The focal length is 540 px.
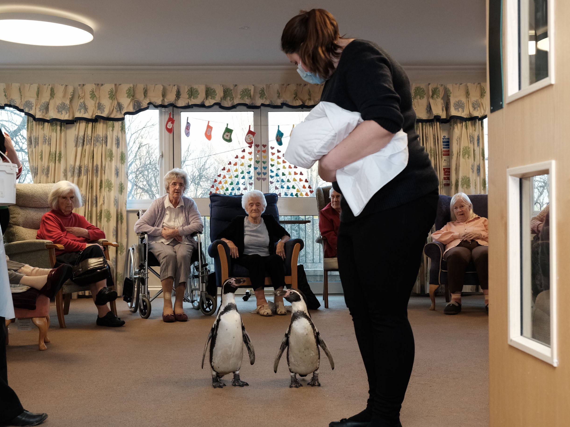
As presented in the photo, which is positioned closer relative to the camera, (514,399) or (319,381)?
(514,399)

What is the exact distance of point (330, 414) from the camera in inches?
71.8

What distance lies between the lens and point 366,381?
2235 millimetres

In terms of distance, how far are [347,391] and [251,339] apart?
105cm

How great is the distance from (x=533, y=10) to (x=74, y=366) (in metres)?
2.49

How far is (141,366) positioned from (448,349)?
158cm

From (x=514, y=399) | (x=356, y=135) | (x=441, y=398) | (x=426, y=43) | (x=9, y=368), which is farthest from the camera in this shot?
(x=426, y=43)

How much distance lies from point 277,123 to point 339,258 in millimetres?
4189

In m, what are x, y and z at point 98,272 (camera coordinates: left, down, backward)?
(1.26, 0.40, -3.66)

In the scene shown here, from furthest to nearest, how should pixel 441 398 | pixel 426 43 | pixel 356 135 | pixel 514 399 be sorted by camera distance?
pixel 426 43 → pixel 441 398 → pixel 356 135 → pixel 514 399

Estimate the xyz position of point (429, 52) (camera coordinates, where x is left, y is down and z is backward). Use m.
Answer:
(-1.35, -1.50, -4.99)

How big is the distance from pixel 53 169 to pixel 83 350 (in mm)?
2871

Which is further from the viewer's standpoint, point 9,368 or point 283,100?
point 283,100

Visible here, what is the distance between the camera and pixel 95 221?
17.2 feet

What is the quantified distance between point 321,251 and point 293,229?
0.37 meters

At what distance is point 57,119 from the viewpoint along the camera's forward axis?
526 centimetres

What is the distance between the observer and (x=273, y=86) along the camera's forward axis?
17.7 feet

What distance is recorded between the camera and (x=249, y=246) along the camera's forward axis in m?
4.31

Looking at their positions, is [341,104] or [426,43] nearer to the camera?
[341,104]

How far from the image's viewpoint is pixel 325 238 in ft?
15.1

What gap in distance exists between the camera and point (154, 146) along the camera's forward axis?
5.50 metres

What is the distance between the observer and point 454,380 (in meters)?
2.25

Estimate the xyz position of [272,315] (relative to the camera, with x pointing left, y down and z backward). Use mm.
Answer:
(95, 772, -4052)
